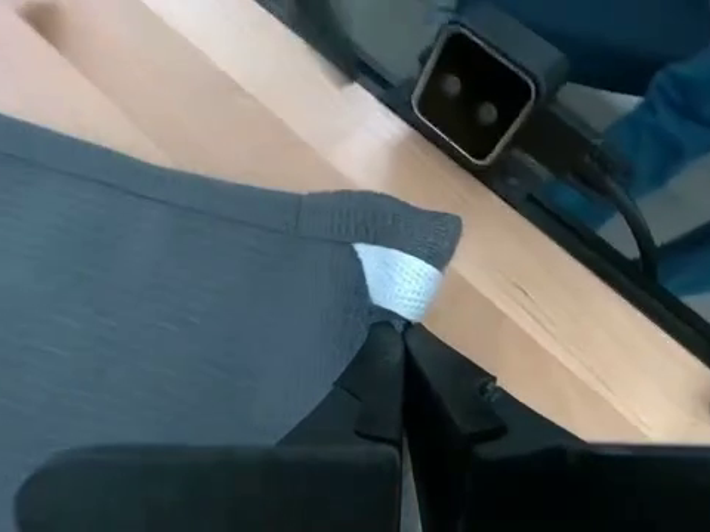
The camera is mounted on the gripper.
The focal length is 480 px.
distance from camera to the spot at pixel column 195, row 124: 19.8cm
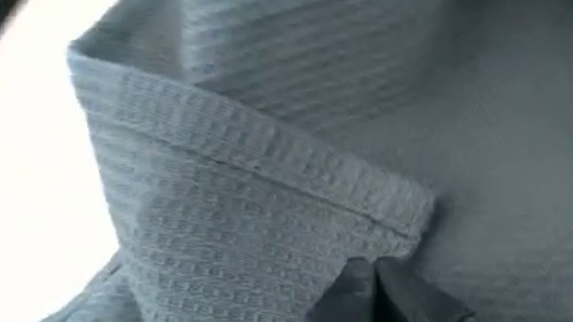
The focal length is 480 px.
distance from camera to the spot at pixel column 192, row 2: 13.0cm
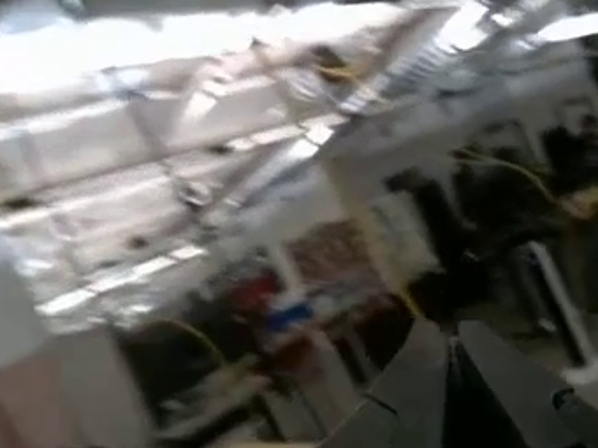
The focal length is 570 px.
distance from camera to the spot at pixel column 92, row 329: 323.3cm
